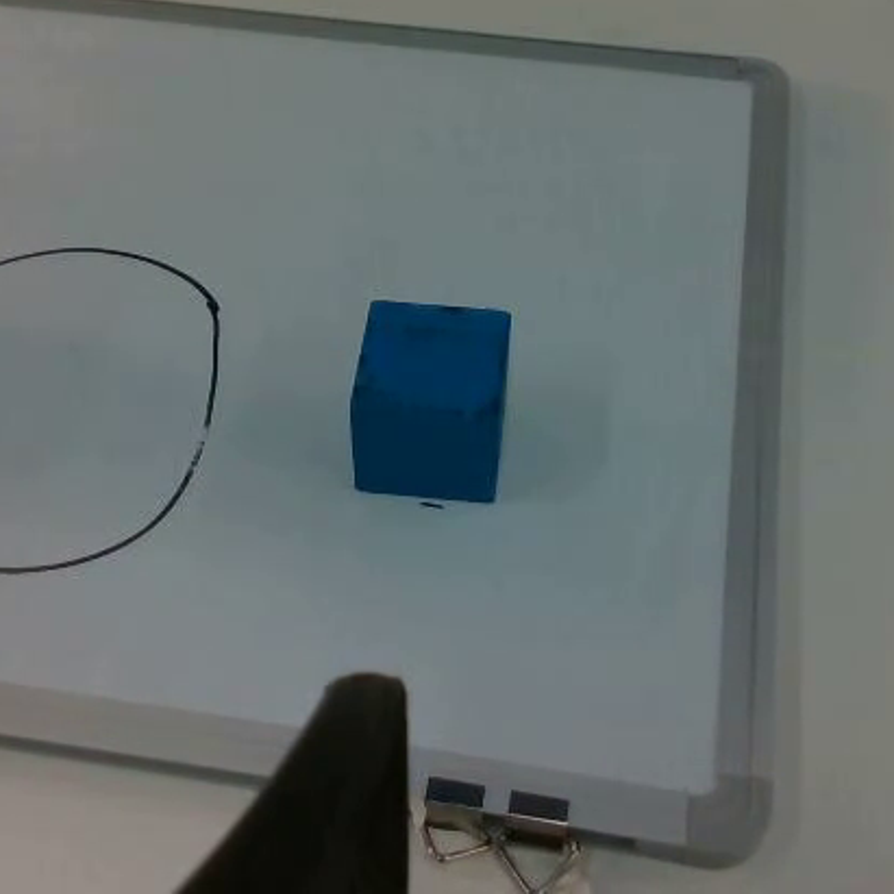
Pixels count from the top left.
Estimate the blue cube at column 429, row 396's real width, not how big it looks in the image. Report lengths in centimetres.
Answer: Side to side, the width of the blue cube at column 429, row 396 is about 5.0 cm.
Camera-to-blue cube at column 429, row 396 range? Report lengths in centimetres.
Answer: In this image, the depth of the blue cube at column 429, row 396 is roughly 43.1 cm.
